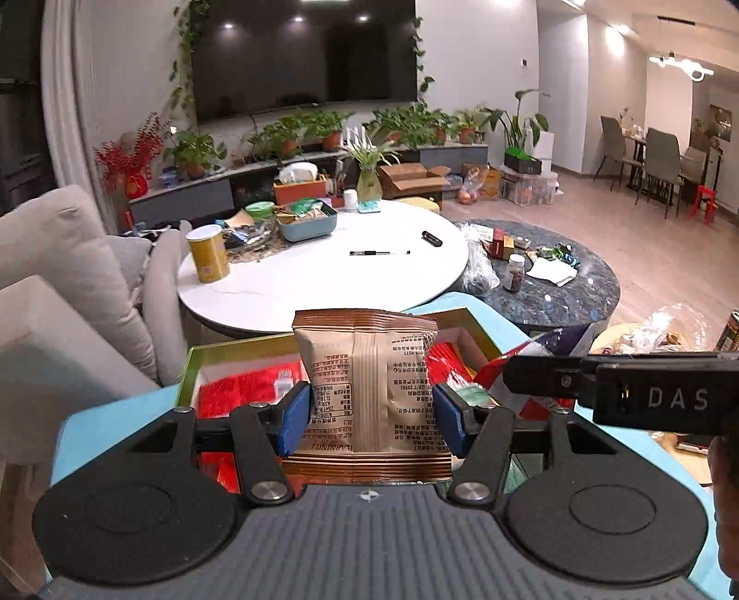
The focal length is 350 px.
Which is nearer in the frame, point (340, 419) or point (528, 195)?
point (340, 419)

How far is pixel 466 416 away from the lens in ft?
0.348

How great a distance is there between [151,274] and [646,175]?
471.5 centimetres

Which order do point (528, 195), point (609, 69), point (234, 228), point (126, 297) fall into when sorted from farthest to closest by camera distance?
point (609, 69)
point (528, 195)
point (234, 228)
point (126, 297)

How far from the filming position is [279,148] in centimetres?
200.9

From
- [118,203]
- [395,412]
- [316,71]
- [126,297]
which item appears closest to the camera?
[395,412]

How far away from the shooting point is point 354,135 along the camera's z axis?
2.261 meters

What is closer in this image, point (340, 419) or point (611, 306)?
point (340, 419)

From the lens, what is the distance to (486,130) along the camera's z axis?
252.6 cm

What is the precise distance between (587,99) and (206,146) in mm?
3909

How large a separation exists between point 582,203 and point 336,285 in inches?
118.65

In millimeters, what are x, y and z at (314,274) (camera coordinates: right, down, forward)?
(-121, -77, 751)

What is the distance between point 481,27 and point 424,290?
2.887 metres

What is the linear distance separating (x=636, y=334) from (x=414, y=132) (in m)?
2.253

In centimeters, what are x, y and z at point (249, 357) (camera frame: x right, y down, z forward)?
(-11.1, 4.4, 30.5)

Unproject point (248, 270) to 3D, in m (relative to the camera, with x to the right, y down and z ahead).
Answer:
(-0.288, -0.094, 0.787)

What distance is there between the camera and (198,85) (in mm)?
1647

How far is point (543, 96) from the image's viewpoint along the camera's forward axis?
3.108 meters

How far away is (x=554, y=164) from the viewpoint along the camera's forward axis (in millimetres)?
3632

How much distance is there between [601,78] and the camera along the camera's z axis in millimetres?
2730

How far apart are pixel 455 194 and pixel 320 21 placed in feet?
5.256

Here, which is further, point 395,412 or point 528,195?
point 528,195

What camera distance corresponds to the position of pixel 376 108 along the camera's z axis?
2.216 metres
